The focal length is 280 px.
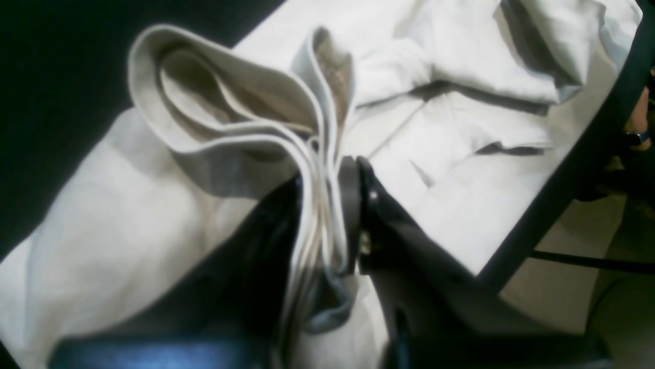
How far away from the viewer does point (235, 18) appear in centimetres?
15.4

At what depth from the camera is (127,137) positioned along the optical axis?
0.14m

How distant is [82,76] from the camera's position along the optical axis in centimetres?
13.7

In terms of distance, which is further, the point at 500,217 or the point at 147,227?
the point at 500,217

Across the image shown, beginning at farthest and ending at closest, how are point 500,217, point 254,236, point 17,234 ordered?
point 500,217
point 17,234
point 254,236

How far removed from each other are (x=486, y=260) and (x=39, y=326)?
0.777 feet

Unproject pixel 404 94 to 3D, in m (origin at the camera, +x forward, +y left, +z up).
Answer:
(0.167, -0.043, 0.056)

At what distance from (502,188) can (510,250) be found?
0.135 ft

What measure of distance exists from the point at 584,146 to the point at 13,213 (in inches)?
13.21

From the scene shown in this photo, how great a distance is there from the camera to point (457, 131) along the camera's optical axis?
168 mm

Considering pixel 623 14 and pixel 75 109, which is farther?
pixel 623 14

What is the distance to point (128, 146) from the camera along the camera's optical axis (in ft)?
0.45

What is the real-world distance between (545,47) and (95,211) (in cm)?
26.7

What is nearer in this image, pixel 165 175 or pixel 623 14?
pixel 165 175

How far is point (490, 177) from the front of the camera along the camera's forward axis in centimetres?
17.8

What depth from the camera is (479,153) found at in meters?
0.18

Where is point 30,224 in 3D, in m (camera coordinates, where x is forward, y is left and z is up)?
(0.127, 0.141, -0.017)

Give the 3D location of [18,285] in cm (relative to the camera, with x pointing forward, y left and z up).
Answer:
(12.5, 14.5, -4.5)

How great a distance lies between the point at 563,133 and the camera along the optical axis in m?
0.19

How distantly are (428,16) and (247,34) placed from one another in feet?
0.34

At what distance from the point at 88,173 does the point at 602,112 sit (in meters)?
0.32

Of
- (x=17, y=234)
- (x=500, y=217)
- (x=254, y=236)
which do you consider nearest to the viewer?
(x=254, y=236)

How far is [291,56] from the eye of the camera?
0.16m
